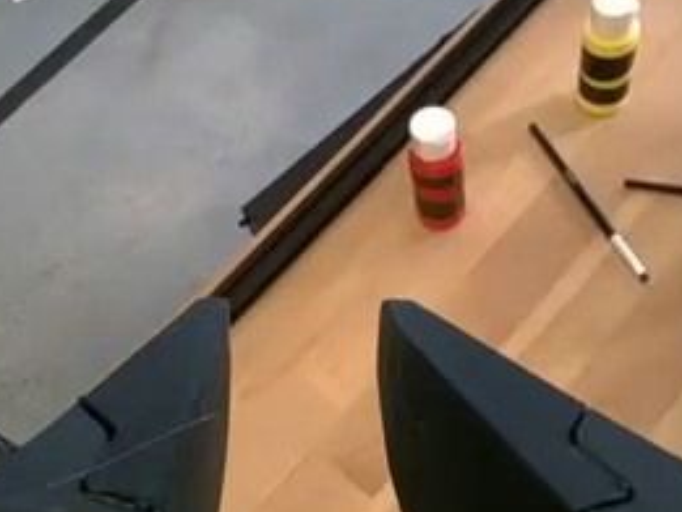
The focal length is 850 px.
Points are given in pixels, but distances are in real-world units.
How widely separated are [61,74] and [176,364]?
6.456 feet

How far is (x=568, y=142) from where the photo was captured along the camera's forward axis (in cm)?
61.8

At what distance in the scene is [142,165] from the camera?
173.1 cm

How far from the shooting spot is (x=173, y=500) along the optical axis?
0.066 m

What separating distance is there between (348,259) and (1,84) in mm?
1597

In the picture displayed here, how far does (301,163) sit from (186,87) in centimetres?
65.2

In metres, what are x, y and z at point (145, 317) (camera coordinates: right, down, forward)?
(-0.368, 0.114, 1.556)

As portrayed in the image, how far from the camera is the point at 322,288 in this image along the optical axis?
58.8 centimetres

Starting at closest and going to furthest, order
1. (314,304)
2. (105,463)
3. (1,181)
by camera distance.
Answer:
(105,463), (314,304), (1,181)

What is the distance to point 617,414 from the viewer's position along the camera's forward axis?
1.720 ft

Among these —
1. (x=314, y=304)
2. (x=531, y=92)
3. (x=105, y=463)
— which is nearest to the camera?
(x=105, y=463)

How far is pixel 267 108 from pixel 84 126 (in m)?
0.415

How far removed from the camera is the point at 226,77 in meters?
1.818

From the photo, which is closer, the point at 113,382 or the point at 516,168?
the point at 113,382

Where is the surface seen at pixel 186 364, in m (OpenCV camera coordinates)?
(-0.016, 0.011, 0.084)

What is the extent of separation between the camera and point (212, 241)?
161.9 centimetres

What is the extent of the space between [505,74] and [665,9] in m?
0.130

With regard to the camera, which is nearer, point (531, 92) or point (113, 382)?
point (113, 382)

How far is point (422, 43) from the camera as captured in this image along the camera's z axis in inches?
70.70

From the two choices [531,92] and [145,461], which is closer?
[145,461]

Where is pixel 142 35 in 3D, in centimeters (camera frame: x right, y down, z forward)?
(-46.9, -51.9, 192.0)

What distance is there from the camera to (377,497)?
20.39 inches

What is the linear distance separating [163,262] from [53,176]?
359mm
